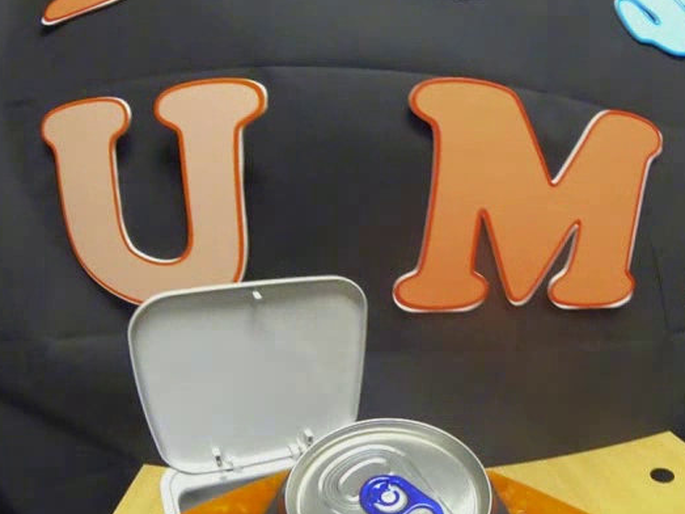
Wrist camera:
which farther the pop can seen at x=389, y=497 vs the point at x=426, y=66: point at x=426, y=66
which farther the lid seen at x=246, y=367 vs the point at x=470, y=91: point at x=470, y=91
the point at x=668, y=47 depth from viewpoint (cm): 41
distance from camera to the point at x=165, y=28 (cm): 40
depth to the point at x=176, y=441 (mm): 308
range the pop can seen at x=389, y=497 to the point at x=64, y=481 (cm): 83
